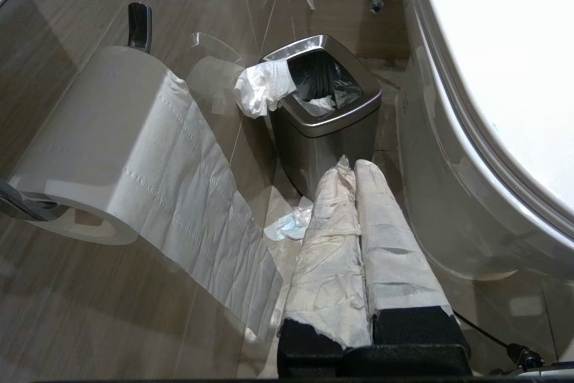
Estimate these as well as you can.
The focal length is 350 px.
(1) For someone facing the lens head-on, which arm, right or left, would have to reach across their body to touch the toilet-paper roll?
Solution: left
(2) If my eyes are on the white tissue and I'm where the camera is, should I glance right or left to spot the toilet-paper roll?
Solution: left
(3) Moving straight at a fixed speed, which of the white tissue or the toilet-paper roll would take the camera more seconds to touch?
Solution: the white tissue
(4) Suppose one were moved onto the camera's line of sight to the other, both keeping their distances. Which of the white tissue or the toilet-paper roll would do the blocking?
Solution: the toilet-paper roll
(5) If a loop walks image rows from top to bottom, which of the toilet-paper roll or the white tissue does it hit last?
Solution: the toilet-paper roll
